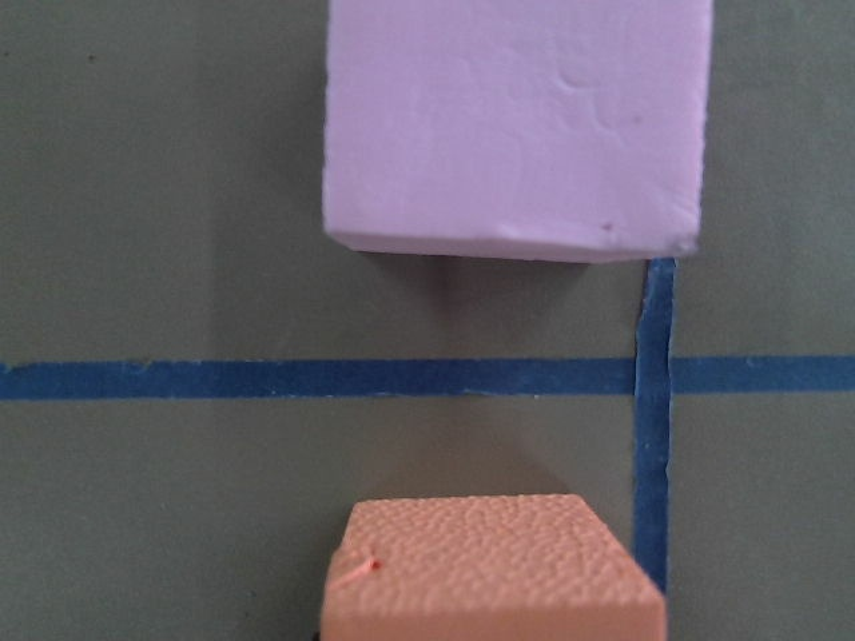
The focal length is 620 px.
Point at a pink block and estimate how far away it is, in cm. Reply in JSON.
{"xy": [490, 568], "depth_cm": 11.8}
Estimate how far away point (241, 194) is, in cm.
15.5
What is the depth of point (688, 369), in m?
0.16
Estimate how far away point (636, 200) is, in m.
0.10
